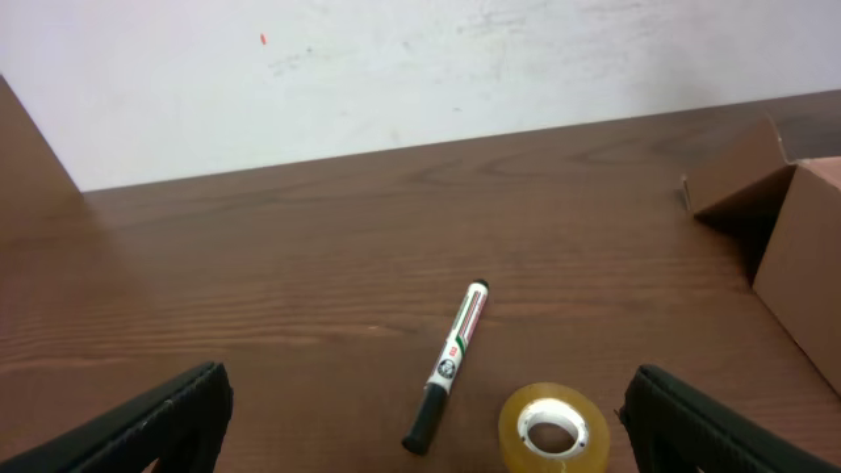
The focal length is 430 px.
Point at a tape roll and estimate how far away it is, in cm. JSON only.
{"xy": [544, 402], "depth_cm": 23.2}
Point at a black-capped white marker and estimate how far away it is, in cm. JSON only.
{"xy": [439, 382], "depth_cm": 26.0}
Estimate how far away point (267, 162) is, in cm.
62.1
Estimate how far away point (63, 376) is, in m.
0.330
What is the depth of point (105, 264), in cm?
46.4
